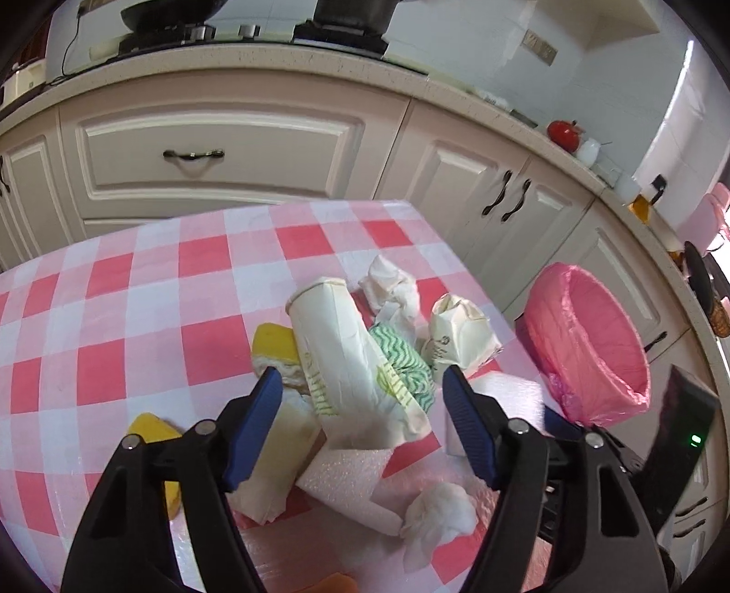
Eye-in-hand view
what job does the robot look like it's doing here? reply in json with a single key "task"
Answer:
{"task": "picking up crumpled trash from a table"}
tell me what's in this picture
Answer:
dark gripper fingers reach over a pile of crumpled paper and other scraps on a checked cloth, with a pink lined bin, cabinets and a counter behind.
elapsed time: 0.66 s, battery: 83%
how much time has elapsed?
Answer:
0.66 s
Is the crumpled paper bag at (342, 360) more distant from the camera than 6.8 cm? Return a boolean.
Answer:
True
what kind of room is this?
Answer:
a kitchen
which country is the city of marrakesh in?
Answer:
marrakesh is in morocco.
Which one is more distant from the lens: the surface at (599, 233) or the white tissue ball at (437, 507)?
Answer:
surface at (599, 233)
